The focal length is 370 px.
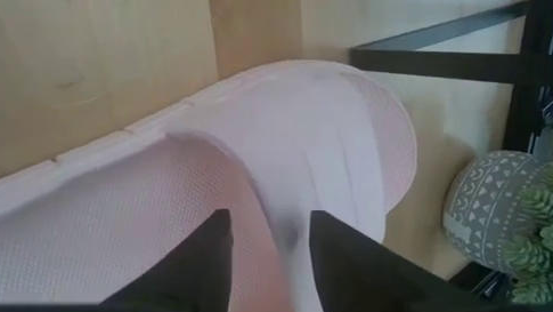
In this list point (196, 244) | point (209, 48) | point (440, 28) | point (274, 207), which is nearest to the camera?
point (196, 244)

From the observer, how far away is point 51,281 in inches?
4.67

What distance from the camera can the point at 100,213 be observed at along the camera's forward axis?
4.87 inches

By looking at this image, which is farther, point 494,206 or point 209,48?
point 494,206

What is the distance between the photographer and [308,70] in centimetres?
15.3

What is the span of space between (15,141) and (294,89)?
9.7 centimetres

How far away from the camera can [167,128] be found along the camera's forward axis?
0.392 feet

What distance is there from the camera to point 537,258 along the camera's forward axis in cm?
24.6

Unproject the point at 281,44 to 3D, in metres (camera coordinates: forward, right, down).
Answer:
(0.172, 0.002, -0.051)

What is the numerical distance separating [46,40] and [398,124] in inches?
6.21

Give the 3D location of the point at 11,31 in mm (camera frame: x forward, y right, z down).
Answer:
(107, -81, -38)

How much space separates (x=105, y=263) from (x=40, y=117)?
0.056 metres

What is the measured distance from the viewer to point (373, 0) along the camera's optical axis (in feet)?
0.667

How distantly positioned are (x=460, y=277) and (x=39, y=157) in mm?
352

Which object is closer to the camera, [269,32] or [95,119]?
[95,119]

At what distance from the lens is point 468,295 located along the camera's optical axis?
6.5cm

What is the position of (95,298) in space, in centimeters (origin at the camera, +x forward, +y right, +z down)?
(13.1, -6.8, 5.3)

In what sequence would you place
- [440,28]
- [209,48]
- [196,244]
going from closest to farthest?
1. [196,244]
2. [209,48]
3. [440,28]

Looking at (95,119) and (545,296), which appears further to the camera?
(545,296)

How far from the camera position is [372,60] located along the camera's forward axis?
0.655ft

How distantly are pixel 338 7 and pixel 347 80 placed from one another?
0.053 meters

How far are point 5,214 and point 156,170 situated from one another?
4.9cm

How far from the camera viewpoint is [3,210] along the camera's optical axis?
0.101 metres
